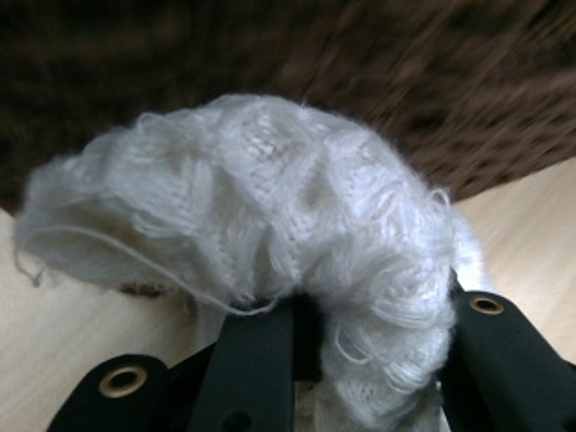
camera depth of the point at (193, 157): 57mm
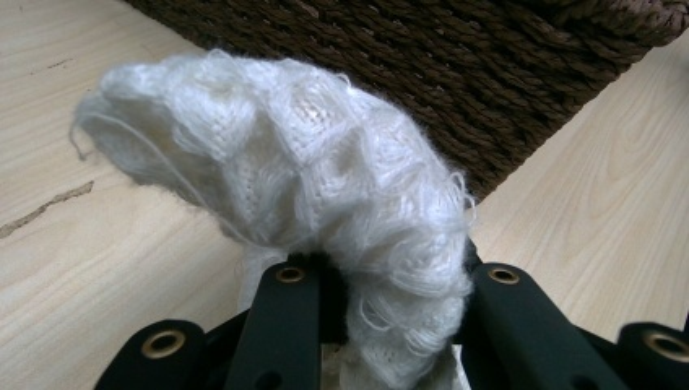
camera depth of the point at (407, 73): 164mm
